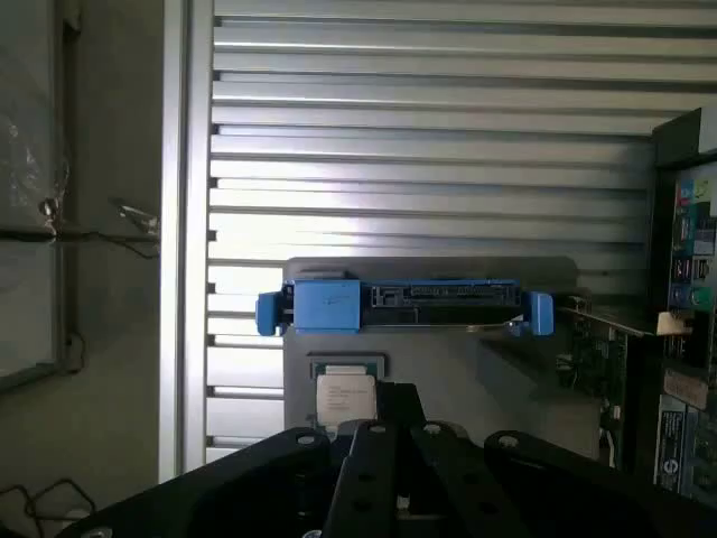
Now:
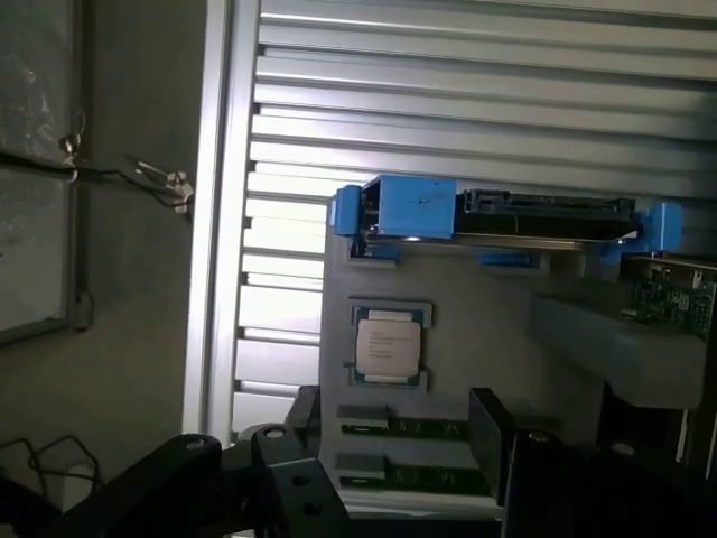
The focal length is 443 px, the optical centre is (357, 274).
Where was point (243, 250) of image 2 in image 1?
[208, 314]
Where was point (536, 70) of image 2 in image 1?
[468, 133]
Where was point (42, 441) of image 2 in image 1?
[38, 486]
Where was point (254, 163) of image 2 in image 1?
[214, 232]
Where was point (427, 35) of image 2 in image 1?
[366, 107]
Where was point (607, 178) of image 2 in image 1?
[541, 228]
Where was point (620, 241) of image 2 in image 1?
[510, 323]
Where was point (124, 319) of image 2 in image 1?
[116, 359]
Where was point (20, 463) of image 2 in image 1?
[16, 511]
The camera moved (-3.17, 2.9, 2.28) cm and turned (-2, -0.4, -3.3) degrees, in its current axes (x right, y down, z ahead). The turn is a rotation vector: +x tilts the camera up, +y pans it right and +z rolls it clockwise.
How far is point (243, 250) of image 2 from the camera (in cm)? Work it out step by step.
Same point in image 1: (208, 314)
Lens distortion: small
With the camera's turn undone = (208, 314) rotated by (2, 0.4, 3.3) degrees = (210, 290)
Shift in y = 290 − 250 = 40 px
Pixels from centre = 290 − 274 = 16 px
Depth = (focal length × move down − pixels from centre × move ahead) ÷ shift = (443 × 2.9 − 16 × 2.28) ÷ 40 = (1284.7 − 36.48) ÷ 40 = 1248.22 ÷ 40 = 31.2 cm
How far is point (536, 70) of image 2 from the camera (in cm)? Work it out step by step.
Same point in image 1: (468, 133)
Lens distortion: small
With the camera's turn undone = (468, 133) rotated by (2, 0.4, 3.3) degrees = (481, 122)
Shift in x = 481 − 536 = -55 px
Pixels from centre = 481 − 357 = 124 px
Depth = (focal length × move right − pixels from centre × move ahead) ÷ shift = (443 × (-3.17) − 124 × 2.28) ÷ (-55) = (-1404.31 − 282.72) ÷ (-55) = -1687.03 ÷ (-55) = 30.7 cm
